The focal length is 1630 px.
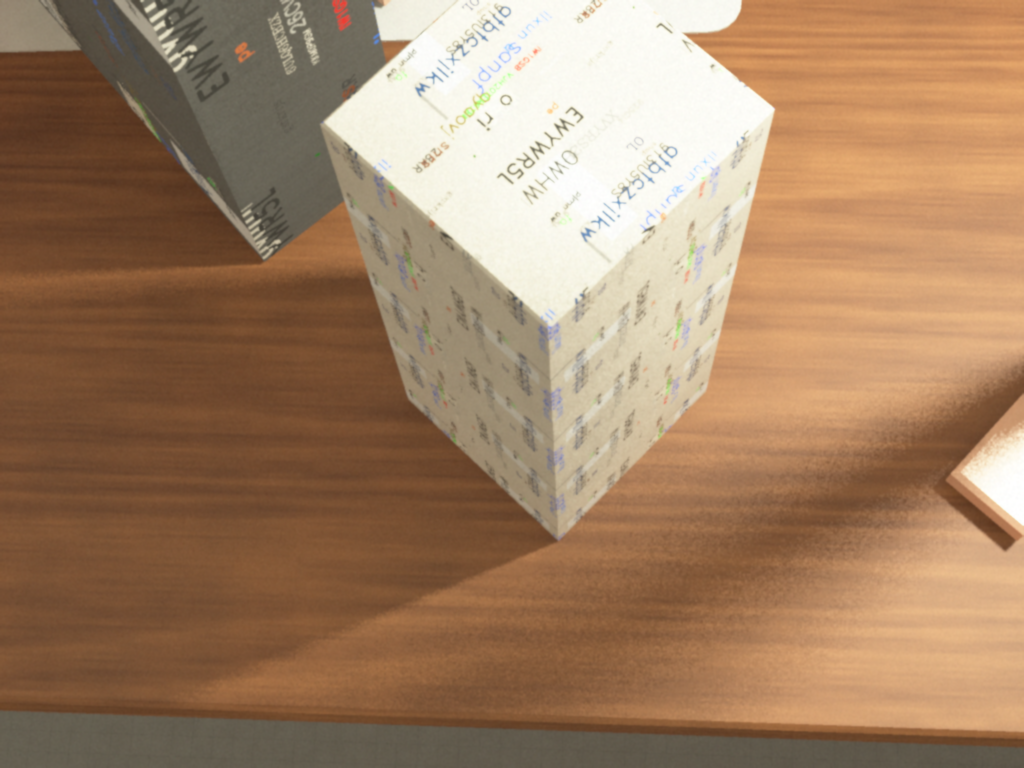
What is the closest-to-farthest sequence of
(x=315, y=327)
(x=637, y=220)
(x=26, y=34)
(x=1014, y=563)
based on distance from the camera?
(x=637, y=220) → (x=1014, y=563) → (x=315, y=327) → (x=26, y=34)

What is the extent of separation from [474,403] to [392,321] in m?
0.034

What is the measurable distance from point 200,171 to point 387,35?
97 millimetres

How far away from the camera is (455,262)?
36.7 centimetres

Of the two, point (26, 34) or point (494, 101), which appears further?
point (26, 34)

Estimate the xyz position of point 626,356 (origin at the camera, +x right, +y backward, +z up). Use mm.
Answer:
(30, -425, 7)

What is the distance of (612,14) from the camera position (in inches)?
14.63

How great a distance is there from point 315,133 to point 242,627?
164 millimetres

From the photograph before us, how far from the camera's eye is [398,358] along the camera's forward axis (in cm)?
51.5

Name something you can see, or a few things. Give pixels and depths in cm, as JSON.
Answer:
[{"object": "box", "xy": [551, 231], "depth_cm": 35.5}]

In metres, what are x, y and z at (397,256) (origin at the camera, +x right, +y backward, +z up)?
(-0.029, -0.407, 0.032)

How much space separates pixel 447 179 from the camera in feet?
1.182

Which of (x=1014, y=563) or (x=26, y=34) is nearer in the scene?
(x=1014, y=563)

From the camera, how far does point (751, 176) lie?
391 mm

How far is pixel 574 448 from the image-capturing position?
45.7 cm

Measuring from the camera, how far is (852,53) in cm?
59.6

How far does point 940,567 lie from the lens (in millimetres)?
536

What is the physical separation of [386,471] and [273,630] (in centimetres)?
6.5
